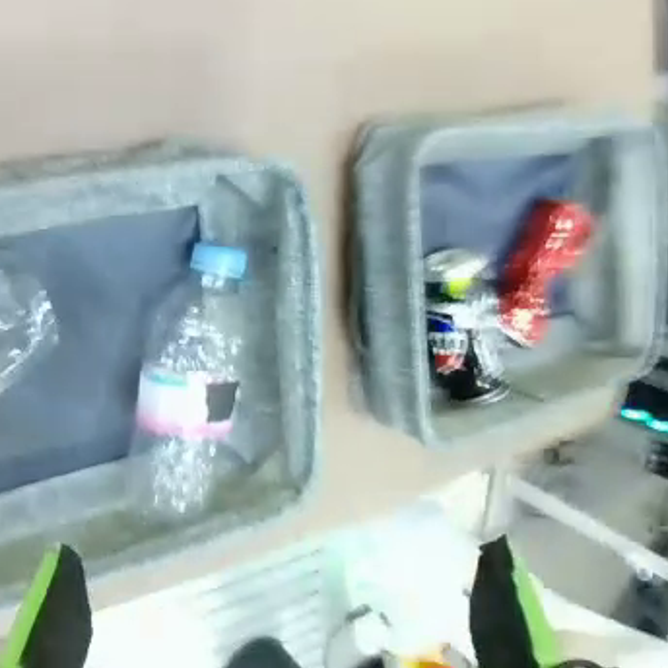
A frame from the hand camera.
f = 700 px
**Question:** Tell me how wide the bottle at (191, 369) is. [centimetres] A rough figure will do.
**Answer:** 6

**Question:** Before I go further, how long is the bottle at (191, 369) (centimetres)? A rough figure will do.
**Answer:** 17

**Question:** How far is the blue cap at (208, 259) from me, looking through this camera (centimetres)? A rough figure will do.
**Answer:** 41

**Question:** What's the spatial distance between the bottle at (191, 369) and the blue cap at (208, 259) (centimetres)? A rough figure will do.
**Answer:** 7

